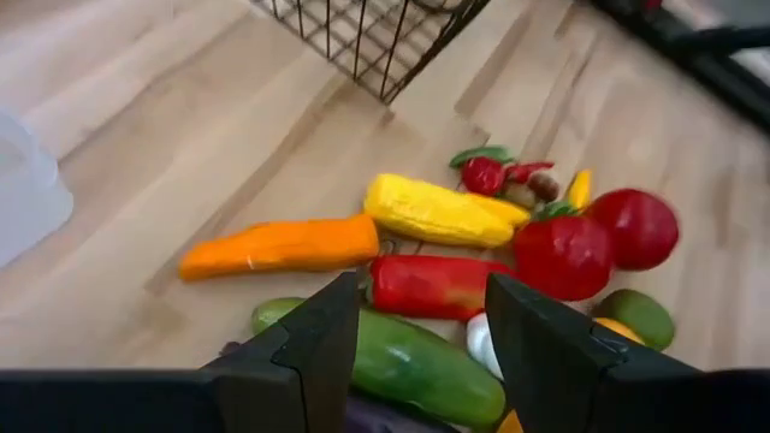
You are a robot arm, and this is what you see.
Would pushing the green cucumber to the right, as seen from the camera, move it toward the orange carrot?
No.
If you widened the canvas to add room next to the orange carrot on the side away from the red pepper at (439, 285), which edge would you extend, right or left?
Left.
